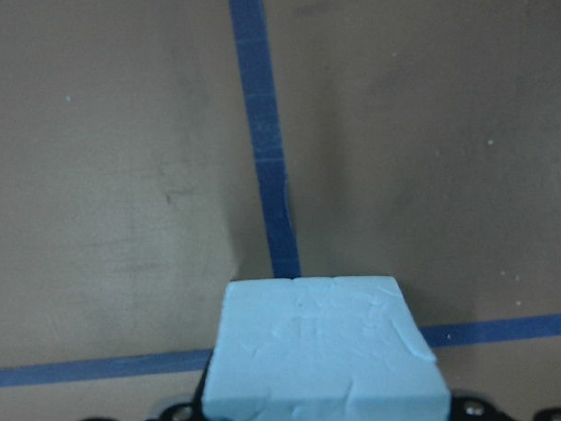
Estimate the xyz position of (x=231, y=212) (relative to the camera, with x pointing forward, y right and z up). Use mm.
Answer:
(147, -17, -1)

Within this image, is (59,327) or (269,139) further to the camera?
(59,327)

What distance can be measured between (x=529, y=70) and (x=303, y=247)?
0.295 ft

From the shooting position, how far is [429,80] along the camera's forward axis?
0.426 ft

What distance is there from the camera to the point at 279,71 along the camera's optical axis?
0.131 metres

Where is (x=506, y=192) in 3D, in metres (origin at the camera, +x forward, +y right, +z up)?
(0.141, 0.075, 0.006)

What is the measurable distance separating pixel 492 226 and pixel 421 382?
68 millimetres

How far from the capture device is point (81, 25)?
0.128 m

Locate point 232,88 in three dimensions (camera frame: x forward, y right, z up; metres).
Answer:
(0.133, -0.015, 0.038)

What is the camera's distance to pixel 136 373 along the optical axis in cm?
17.2

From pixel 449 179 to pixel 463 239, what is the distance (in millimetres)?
23

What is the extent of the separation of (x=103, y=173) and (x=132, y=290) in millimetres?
45

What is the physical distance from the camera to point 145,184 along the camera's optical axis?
14.5 centimetres

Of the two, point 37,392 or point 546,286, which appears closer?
point 546,286

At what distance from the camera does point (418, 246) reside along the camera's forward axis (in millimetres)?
149

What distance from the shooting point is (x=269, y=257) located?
0.152 metres

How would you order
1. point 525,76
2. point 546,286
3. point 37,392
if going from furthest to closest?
point 37,392, point 546,286, point 525,76

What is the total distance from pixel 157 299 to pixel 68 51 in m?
0.090

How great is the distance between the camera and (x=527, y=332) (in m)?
0.159

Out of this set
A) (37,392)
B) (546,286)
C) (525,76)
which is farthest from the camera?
(37,392)

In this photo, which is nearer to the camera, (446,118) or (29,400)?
(446,118)

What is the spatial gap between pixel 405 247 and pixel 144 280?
0.095m

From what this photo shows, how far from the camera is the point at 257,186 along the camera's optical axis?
5.65 inches
